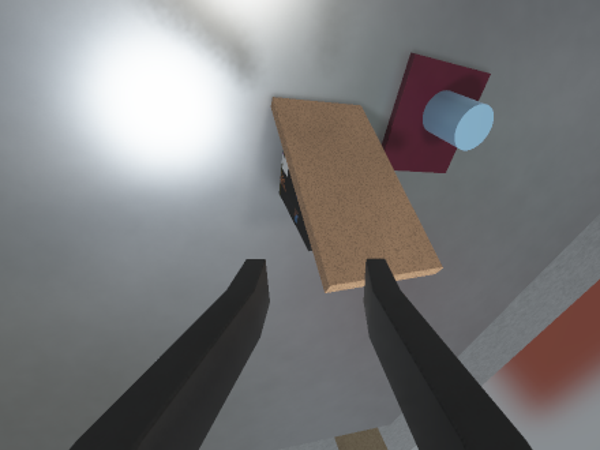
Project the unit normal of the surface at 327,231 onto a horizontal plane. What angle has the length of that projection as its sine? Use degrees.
68

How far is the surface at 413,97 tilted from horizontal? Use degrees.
0

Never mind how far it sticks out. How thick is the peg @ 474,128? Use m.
0.046

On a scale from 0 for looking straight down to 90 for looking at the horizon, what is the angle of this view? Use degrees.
39

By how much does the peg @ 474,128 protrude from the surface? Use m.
0.053

